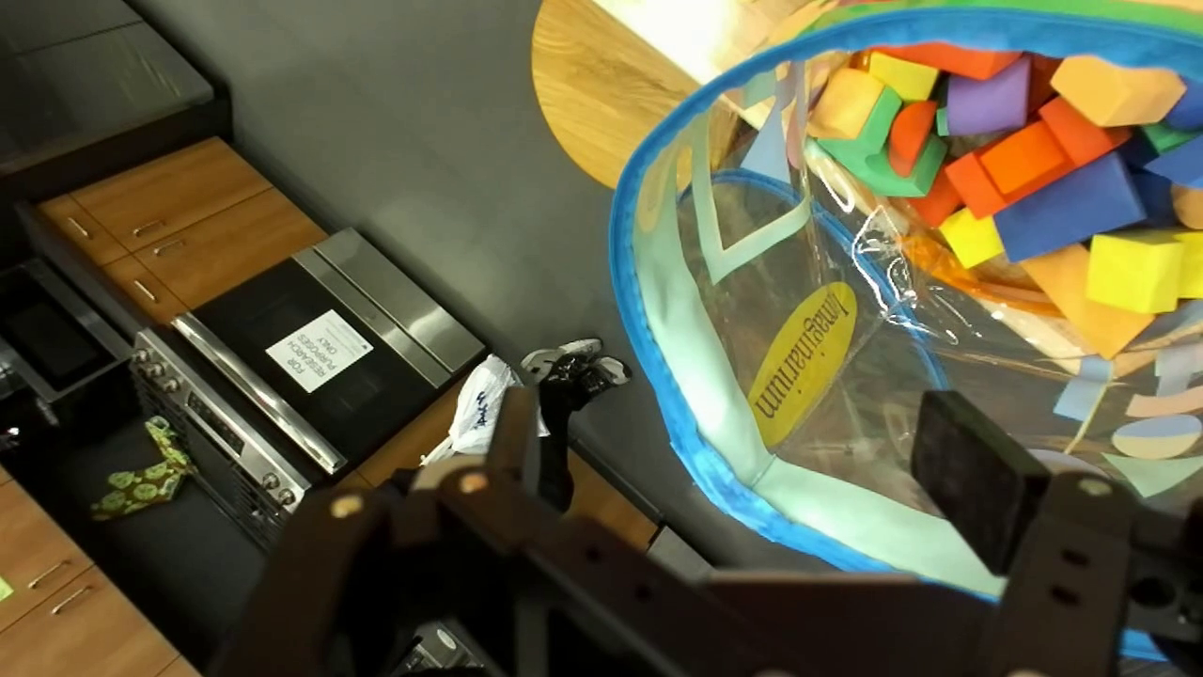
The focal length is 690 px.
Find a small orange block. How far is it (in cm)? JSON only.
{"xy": [916, 116], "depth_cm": 40.8}
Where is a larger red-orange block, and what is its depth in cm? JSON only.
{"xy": [1025, 163], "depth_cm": 36.2}
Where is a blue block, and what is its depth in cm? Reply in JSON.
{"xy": [1087, 203], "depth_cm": 37.1}
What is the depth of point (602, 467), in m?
2.777
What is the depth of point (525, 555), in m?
0.090
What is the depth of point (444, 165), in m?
2.331
